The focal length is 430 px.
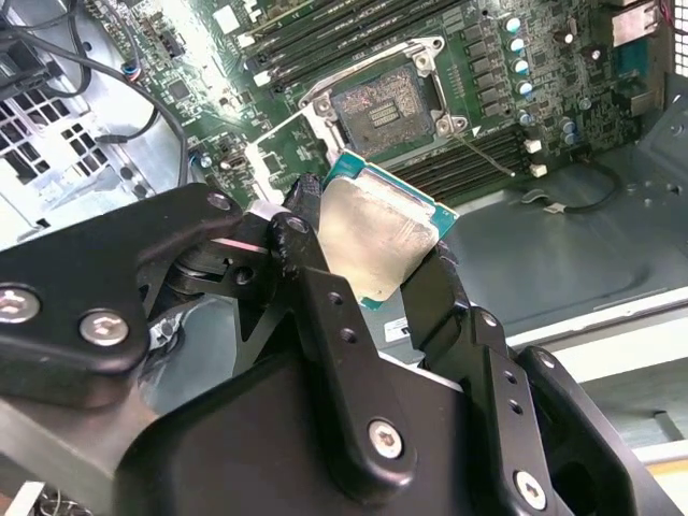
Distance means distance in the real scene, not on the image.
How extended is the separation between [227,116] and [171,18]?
6.7 centimetres

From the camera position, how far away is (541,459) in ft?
0.25

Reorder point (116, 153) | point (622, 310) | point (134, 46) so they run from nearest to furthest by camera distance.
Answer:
point (622, 310)
point (134, 46)
point (116, 153)

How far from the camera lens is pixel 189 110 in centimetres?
29.7

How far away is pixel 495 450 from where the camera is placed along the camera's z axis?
72 millimetres

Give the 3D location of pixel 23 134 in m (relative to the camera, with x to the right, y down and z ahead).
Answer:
(-0.197, -0.075, 0.261)

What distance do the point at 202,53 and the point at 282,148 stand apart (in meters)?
0.08

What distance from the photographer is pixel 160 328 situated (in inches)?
12.47

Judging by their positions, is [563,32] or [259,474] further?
[563,32]

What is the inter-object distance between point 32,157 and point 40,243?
0.818 ft

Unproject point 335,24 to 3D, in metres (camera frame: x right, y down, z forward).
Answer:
(-0.004, -0.143, 0.262)

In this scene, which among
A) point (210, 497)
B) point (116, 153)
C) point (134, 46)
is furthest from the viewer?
point (116, 153)

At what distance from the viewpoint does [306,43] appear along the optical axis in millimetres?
268

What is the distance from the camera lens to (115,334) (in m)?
0.06

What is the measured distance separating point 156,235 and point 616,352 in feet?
0.74

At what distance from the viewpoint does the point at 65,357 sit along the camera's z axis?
0.05 meters

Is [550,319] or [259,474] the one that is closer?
[259,474]

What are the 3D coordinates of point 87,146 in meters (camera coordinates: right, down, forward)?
(-0.186, -0.080, 0.309)

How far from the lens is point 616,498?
8.0 cm

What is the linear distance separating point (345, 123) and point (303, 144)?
3.5 centimetres

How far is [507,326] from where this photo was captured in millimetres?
229

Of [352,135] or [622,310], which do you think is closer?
[622,310]

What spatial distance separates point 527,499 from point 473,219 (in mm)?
276
